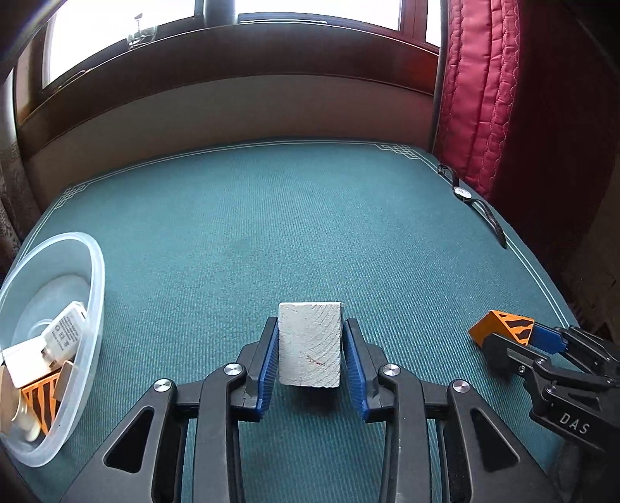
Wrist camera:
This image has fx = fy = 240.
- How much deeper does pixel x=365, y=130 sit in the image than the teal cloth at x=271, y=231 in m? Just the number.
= 0.224
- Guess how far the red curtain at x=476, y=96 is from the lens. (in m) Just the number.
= 0.239
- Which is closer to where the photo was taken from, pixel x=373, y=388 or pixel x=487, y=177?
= pixel x=373, y=388
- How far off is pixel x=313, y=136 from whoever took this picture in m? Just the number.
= 0.388
